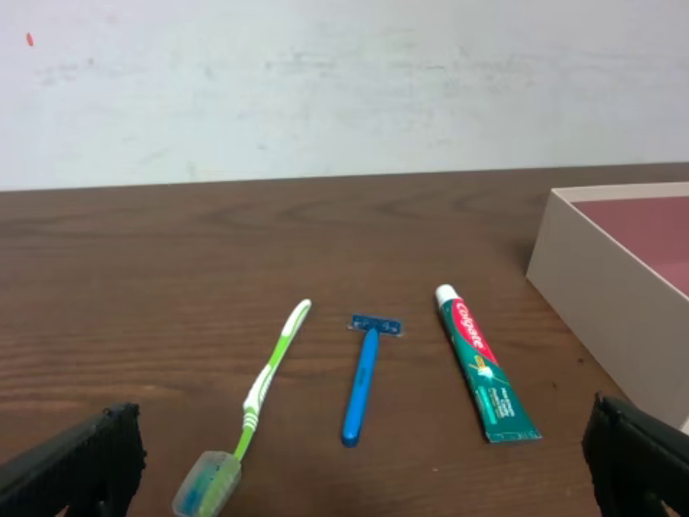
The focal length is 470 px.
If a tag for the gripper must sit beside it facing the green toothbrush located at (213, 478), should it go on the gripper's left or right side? left
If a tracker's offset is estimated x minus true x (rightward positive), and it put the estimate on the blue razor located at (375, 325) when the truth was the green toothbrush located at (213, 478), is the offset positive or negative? positive
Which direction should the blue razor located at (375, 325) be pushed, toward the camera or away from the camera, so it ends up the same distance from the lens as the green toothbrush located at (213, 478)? toward the camera
